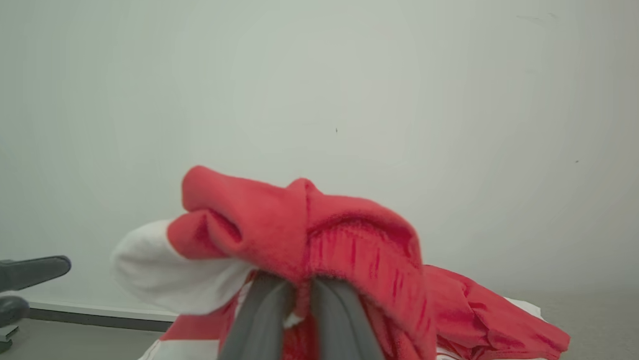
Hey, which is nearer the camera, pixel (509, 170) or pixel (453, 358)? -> pixel (453, 358)
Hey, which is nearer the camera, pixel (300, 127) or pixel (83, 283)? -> pixel (300, 127)
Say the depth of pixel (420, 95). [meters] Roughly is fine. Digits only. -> 0.68
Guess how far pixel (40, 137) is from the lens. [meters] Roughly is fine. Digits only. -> 0.73
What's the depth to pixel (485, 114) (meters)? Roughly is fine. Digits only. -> 0.68
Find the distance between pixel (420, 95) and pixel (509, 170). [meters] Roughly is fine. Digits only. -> 0.27
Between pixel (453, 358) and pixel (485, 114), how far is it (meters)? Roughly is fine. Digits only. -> 0.54
